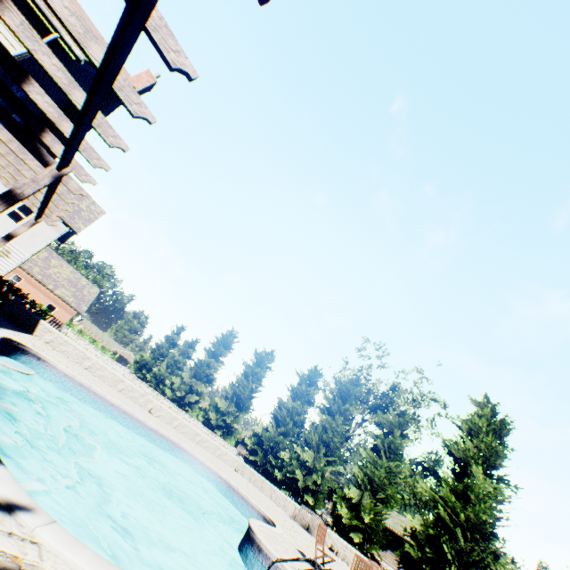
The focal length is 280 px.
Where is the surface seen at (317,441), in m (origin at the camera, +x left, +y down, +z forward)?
(-2.71, 13.02, 23.73)

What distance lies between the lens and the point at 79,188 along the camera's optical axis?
4820mm

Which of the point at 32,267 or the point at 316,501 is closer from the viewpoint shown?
the point at 316,501

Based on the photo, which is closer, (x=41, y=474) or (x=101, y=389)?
(x=41, y=474)

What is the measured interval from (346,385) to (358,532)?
10.1 m

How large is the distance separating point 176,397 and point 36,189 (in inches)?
1462

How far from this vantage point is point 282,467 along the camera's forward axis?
927 inches

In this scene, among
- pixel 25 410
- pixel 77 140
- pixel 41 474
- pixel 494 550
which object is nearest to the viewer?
pixel 77 140

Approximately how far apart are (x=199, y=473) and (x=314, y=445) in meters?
11.0

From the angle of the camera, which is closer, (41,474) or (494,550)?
(41,474)

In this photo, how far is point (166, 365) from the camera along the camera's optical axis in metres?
43.9

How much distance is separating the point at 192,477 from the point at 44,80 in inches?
722

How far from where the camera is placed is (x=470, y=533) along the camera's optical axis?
16.8 metres

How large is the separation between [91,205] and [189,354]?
2613 centimetres

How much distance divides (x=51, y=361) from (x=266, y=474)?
2197cm

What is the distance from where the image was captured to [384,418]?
22.7 m

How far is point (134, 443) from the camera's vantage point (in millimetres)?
14039

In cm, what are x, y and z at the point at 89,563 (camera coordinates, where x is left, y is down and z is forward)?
(177, 252, 258)

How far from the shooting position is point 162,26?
185 cm

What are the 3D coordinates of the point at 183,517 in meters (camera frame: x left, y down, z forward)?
(5.22, 11.88, 14.59)

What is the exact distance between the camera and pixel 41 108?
3256 millimetres

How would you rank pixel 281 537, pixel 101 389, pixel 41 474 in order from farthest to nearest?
pixel 101 389 > pixel 281 537 > pixel 41 474

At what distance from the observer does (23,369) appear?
10.5 m
